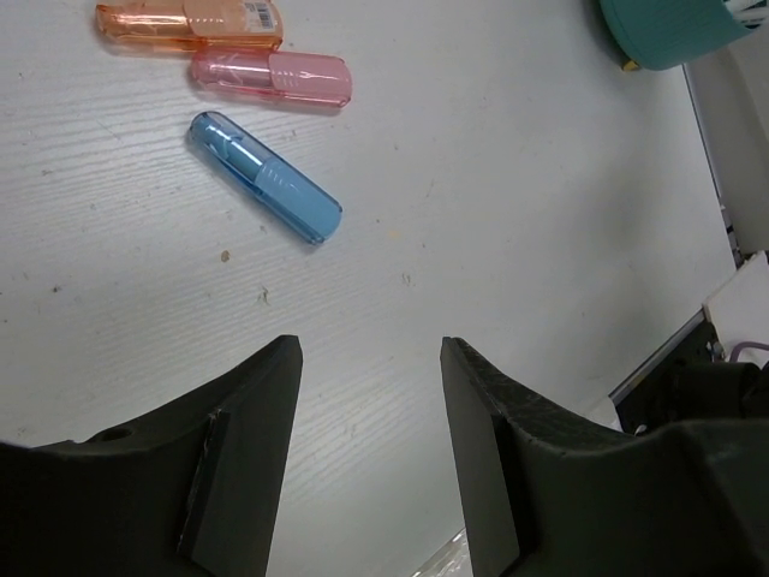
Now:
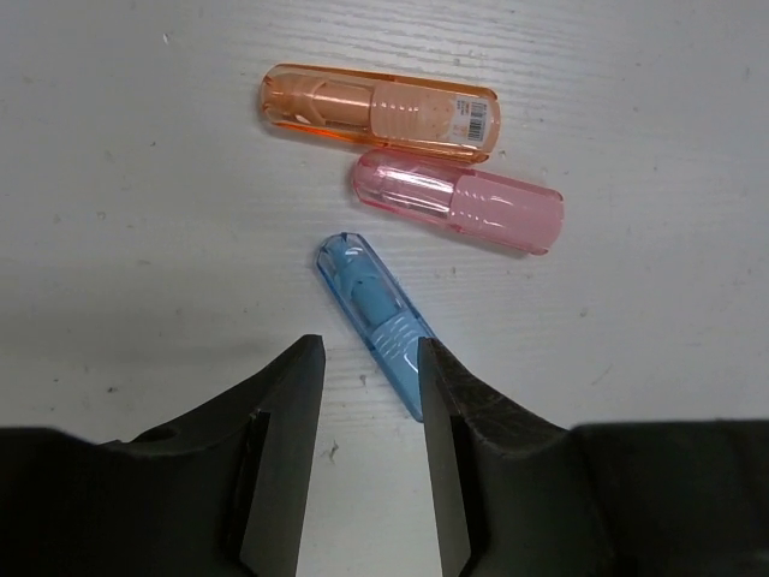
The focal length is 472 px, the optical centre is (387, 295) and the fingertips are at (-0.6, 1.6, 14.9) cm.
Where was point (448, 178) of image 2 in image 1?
[261, 58]
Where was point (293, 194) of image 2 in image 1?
[152, 95]
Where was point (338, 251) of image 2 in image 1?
[204, 125]
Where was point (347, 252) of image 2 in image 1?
[212, 123]
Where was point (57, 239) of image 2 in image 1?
out of view
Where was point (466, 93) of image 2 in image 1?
out of view
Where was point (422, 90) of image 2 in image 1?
[217, 0]
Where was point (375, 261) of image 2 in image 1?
[235, 127]
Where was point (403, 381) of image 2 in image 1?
[294, 212]
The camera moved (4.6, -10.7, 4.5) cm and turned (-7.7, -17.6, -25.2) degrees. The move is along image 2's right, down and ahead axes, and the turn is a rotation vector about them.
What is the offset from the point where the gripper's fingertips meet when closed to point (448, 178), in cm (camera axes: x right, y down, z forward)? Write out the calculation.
Match in image 1: (261, 58)
Lens distortion: small
Without the rotation = (261, 58) rotated by (7.7, 17.6, 25.2) degrees = (536, -28)
Shift in y = -28 − 178 = -206 px
Pixels from centre = -28 − 295 = -323 px
Depth = (focal length × move down − pixels from centre × move ahead) / shift = (472 × (-10.7) − (-323) × 4.5) / (-206) = (-5050.4 − (-1453.5)) / (-206) = -3596.9 / (-206) = 17.5 cm
Right of the camera = (x − centre x) × depth / focal length = (448 − 387) × 17.5 / 472 = 2.3 cm
Down from the camera = (y − centre y) × depth / focal length = (178 − 295) × 17.5 / 472 = -4.3 cm
From the fingertips = (right, down, depth) − fingertips = (2.3, -4.3, 17.5) − (-0.6, 1.6, 14.9) = (2.9, -5.9, 2.6) cm
Between the fingers? no
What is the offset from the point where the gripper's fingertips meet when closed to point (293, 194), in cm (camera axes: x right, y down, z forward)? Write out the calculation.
Match in image 1: (152, 95)
Lens distortion: small
Without the rotation = (152, 95) rotated by (7.7, 17.6, 25.2) degrees = (416, -18)
Shift in y = -18 − 194 = -212 px
Pixels from centre = -18 − 295 = -313 px
Depth = (focal length × move down − pixels from centre × move ahead) / shift = (472 × (-10.7) − (-313) × 4.5) / (-212) = (-5050.4 − (-1408.5)) / (-212) = -3641.9 / (-212) = 17.2 cm
Right of the camera = (x − centre x) × depth / focal length = (293 − 387) × 17.2 / 472 = -3.4 cm
Down from the camera = (y − centre y) × depth / focal length = (194 − 295) × 17.2 / 472 = -3.7 cm
From the fingertips = (right, down, depth) − fingertips = (-3.4, -3.7, 17.2) − (-0.6, 1.6, 14.9) = (-2.8, -5.3, 2.3) cm
Between the fingers? no
